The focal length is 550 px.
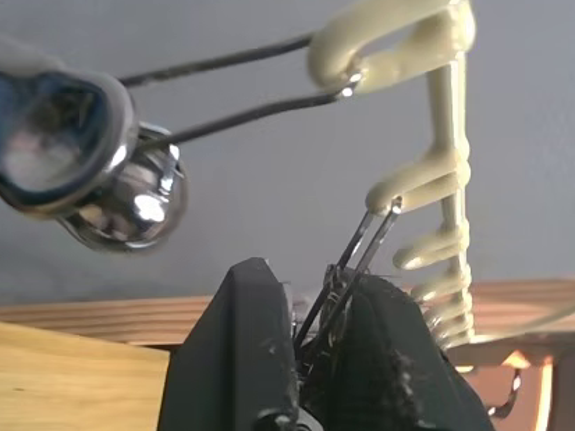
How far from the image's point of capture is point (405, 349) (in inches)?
2.85

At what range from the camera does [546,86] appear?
0.580 metres

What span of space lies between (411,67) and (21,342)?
242mm

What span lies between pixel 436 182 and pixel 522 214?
46.4cm

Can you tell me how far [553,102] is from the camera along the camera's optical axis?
575 millimetres

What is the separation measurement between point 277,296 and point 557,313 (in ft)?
1.182

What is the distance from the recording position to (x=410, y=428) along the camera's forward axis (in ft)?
0.208

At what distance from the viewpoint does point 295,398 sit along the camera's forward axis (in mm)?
66

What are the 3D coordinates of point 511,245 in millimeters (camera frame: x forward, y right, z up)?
(555, 220, -30)

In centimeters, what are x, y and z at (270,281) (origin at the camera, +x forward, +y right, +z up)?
(8.7, -0.3, -1.0)

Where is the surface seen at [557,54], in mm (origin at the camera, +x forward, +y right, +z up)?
(582, 273, 162)

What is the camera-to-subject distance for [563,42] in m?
0.582

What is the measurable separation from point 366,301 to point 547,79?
578 millimetres

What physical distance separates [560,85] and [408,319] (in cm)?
57.7

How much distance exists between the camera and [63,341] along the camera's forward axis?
301 mm

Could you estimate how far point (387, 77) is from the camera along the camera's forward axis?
120 mm

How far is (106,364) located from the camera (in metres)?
0.350

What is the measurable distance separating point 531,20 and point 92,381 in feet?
1.801
